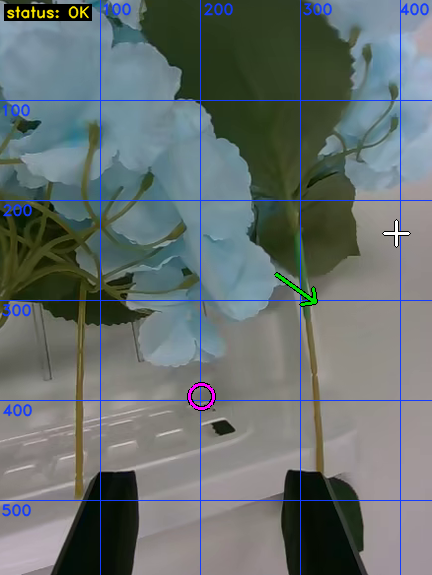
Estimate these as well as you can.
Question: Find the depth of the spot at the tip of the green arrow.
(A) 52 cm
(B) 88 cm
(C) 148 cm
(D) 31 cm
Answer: (D)

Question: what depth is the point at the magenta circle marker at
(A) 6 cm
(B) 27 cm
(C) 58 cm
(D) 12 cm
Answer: (B)

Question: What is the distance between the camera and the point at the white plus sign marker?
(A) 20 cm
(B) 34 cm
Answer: (B)

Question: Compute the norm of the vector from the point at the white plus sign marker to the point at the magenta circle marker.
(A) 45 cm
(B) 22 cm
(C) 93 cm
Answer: (B)

